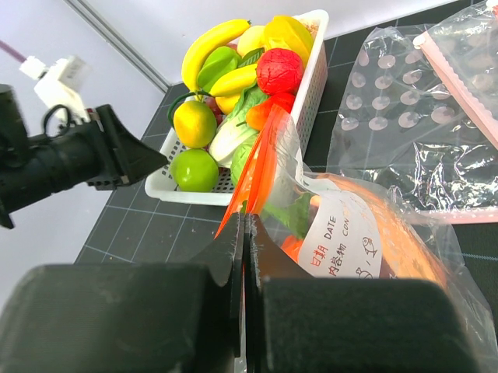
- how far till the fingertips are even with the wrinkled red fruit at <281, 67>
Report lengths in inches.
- 12.1 inches
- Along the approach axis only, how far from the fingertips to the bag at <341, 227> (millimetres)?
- 6 millimetres
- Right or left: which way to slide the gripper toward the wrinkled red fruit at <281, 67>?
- right
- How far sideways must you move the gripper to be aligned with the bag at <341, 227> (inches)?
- 2.0 inches to the right
